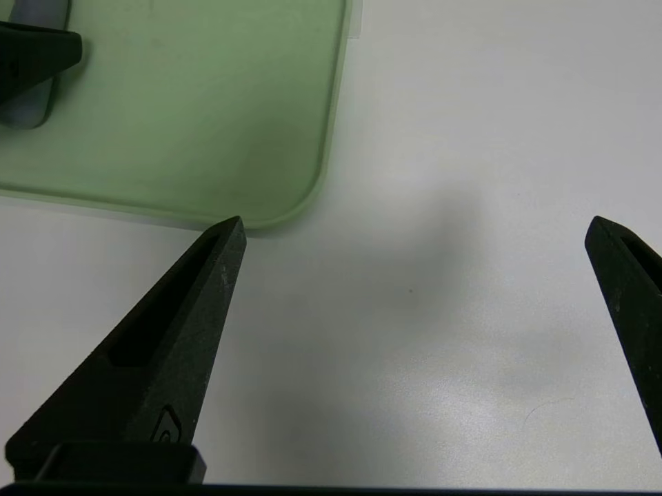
Give the depth of the spot at pixel 158,375 relative to the camera.
about 7.2 centimeters

What is the true 3D distance from the spot at pixel 213,417 to the spot at pixel 132,240?
about 9.7 centimeters

Where along the depth axis is the spot at pixel 505,417, counting from the camera?
about 20.3 centimeters

